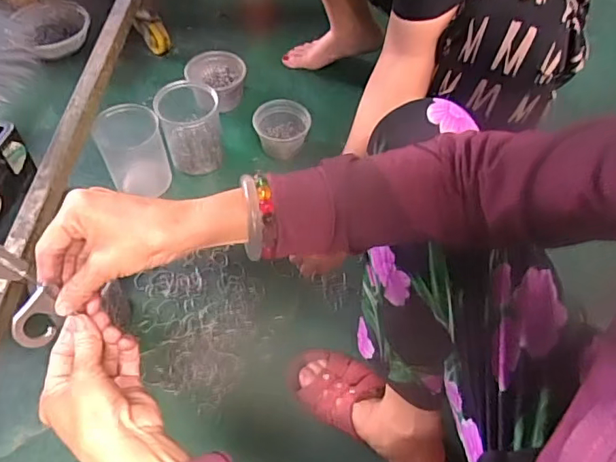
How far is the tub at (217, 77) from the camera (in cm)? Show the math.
Opposite edges: (192, 57), (240, 102)
Actual size ~ 13.5 cm
Size in pixels = sqrt((240 - 192)**2 + (102 - 57)**2) = 66 px
Focal length ~ 520 px
Depth = focal length * actual size / size in pixels = 520 * 13.5 / 66 = 106.4 cm
